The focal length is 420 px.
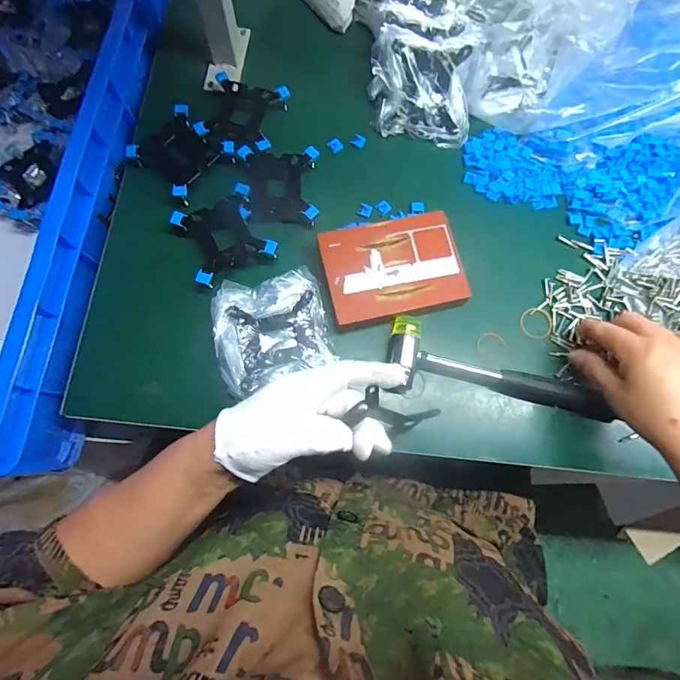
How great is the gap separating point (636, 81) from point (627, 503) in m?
0.722

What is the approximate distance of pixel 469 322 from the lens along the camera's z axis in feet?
1.457

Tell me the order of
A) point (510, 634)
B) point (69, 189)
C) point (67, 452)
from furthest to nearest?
1. point (67, 452)
2. point (69, 189)
3. point (510, 634)

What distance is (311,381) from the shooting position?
1.128 ft

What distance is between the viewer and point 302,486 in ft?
1.270

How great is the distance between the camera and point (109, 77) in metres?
0.438

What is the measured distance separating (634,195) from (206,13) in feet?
1.673

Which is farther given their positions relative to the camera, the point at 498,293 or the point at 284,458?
the point at 498,293

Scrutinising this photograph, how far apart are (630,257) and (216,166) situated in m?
0.464

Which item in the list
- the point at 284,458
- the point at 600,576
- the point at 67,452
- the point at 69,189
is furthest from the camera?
the point at 600,576

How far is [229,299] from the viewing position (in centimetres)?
41.7

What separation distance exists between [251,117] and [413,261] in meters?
0.251

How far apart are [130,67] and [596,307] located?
0.581 m

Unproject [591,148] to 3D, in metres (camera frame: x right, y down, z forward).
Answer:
(0.291, -0.221, 0.483)

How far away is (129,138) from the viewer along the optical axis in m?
0.491

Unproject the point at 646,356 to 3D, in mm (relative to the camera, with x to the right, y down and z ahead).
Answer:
(249, 13, 340)

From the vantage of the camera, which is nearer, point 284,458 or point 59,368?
point 284,458

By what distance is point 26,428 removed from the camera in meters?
0.378

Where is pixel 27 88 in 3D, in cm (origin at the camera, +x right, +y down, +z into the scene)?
(-37.7, -30.3, 50.5)

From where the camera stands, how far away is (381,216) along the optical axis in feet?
1.535

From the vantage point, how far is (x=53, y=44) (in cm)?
52.2

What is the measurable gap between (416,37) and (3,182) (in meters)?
0.489

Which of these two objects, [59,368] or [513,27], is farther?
[513,27]
